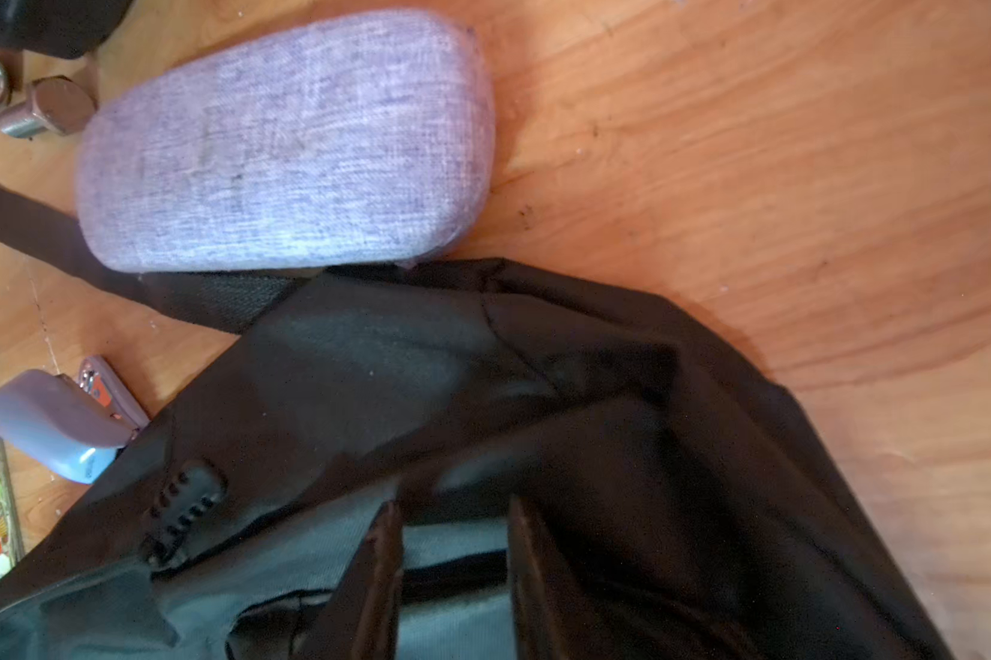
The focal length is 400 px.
Determine if the end effector, advanced 2.5 inches along its pointing direction, would still be short of the lilac fabric case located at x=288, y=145. No
how far left-right is the loose black strap relative to the hand
No need to be exact. Left by 10 inches
Gripper-to-lilac fabric case alignment offset, please. No need to be exact. Left by 2 inches, up by 3 inches
Estimate how far the small lavender gadget sits to the left or right of the gripper tips. No need to be exact. Left by 7 inches
What's the lateral misalignment of the steel bolt relative to the jaws? No need to be exact. Left by 7 inches
Determine, in the wrist camera frame, whether the TCP must shift up or down to point straight at the steel bolt. Up
At what distance from the camera does the small lavender gadget appear? No need to be exact. 7 inches
